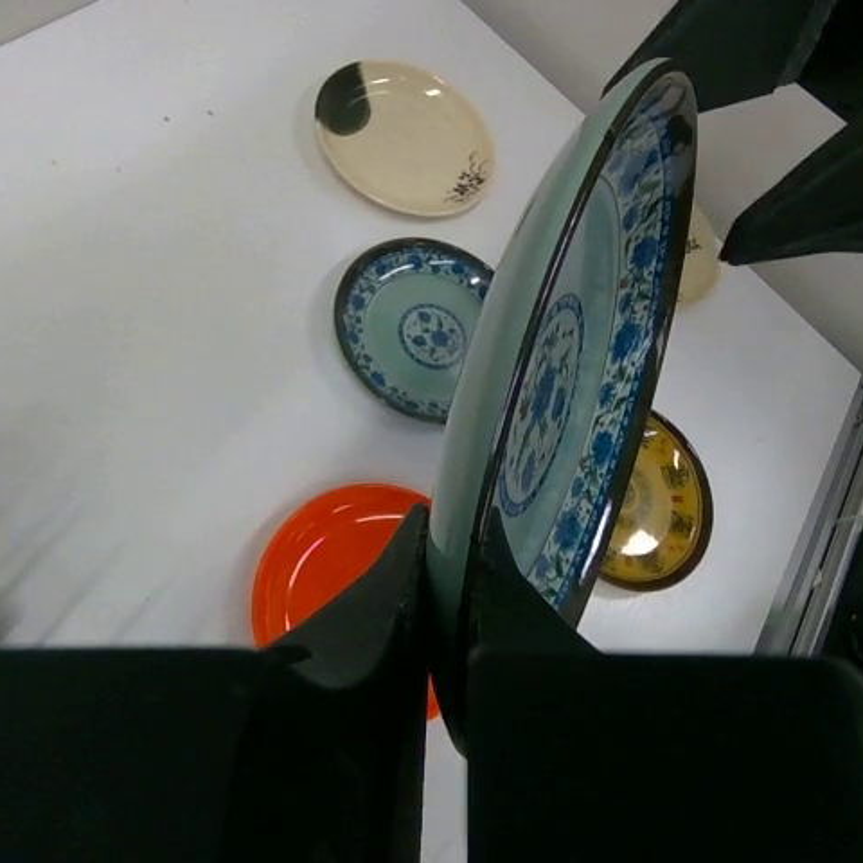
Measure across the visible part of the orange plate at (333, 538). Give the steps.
Physical size ≈ 11.3 cm
Opposite edges: (252, 607), (394, 488)
Size in the image = √((394 − 252)² + (607 − 488)²) = 185 px
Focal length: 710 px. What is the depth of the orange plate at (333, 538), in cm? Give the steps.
Distance from the camera = focal length × physical size ÷ size in the image = 710 × 11.3 ÷ 185 = 43.4 cm
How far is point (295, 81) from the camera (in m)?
0.556
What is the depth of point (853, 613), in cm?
58.6
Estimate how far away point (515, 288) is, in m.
0.101
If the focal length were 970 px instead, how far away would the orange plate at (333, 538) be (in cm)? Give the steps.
Distance from the camera = focal length × physical size ÷ size in the image = 970 × 11.3 ÷ 185 = 59.2 cm
